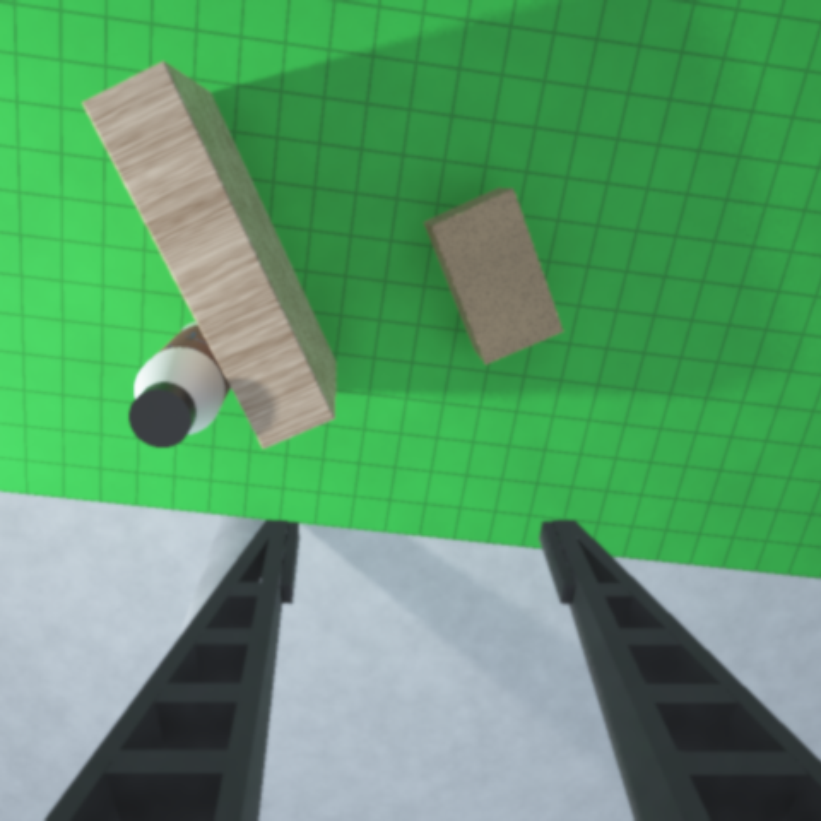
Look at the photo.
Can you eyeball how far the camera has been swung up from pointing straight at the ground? around 20°
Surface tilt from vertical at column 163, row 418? around 90°
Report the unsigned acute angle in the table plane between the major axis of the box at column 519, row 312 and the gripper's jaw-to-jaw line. around 66°
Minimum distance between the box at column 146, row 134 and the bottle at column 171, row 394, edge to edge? around 0.011 metres
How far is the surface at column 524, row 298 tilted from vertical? around 90°
